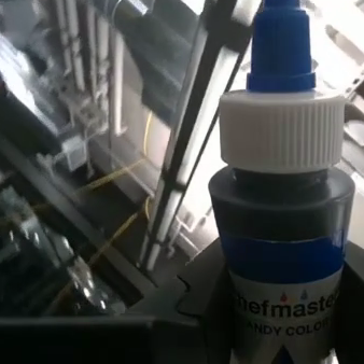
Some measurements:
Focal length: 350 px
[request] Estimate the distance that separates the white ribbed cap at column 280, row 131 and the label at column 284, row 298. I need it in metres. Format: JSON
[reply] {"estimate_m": 0.04}
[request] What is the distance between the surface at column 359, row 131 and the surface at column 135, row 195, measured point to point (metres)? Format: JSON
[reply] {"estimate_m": 4.14}
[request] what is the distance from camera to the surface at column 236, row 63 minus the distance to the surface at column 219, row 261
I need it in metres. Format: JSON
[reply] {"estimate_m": 1.20}
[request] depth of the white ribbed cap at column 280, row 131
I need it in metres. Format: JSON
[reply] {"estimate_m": 0.07}
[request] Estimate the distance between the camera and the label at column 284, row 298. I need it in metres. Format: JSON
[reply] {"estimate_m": 0.07}
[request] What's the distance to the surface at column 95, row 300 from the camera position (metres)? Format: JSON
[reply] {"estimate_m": 4.58}
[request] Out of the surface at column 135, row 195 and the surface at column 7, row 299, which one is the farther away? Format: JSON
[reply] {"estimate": "surface at column 135, row 195"}
